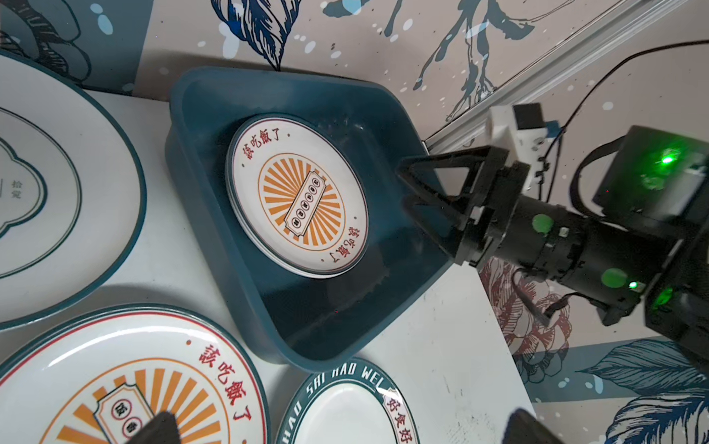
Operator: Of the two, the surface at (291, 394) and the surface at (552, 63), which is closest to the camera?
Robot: surface at (291, 394)
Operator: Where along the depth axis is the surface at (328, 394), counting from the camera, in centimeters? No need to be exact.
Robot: 32
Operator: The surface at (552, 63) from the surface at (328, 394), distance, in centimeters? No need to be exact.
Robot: 59
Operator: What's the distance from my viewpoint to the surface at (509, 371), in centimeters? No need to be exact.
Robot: 59
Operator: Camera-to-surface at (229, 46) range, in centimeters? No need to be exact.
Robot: 33
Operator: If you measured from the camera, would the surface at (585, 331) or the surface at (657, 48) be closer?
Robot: surface at (657, 48)
